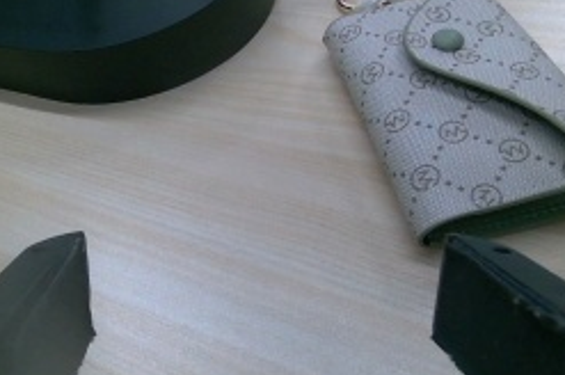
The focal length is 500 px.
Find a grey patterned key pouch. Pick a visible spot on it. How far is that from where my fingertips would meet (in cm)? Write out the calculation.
Where the fingertips would meet: pixel (258, 259), depth ≈ 11.2 cm
Grey patterned key pouch: pixel (504, 156), depth ≈ 14.9 cm
Forward = object depth - fingertip depth = 14.9 - 11.2 = 3.7 cm
Right of the fingertips ≈ 7.7 cm
Down from the fingertips ≈ -2.9 cm
Straight-line distance = √(forward² + right² + down²) = √(3.7² + 7.7² + (-2.9)²) = 9.0 cm
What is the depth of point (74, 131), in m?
0.219
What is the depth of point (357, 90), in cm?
18.2
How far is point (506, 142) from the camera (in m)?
0.150
